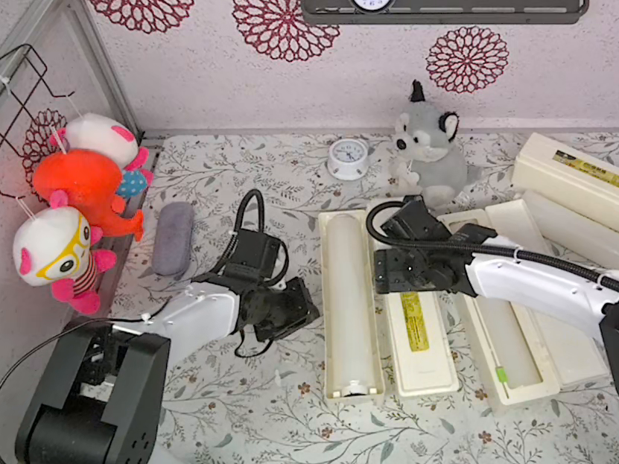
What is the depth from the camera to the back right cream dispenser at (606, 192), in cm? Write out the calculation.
Physical span ≈ 10.5 cm
Edges: (595, 218), (616, 167)
Apparent span = sqrt((616 - 595)^2 + (218 - 167)^2) = 55 px
Focal length ≈ 550 px
Depth = focal length * physical span / apparent span = 550 * 10.5 / 55 = 105.0 cm
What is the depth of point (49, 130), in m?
0.97
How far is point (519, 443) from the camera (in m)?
0.83
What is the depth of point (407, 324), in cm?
84.8
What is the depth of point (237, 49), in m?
1.11
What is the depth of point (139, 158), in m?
1.04
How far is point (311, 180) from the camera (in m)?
1.16
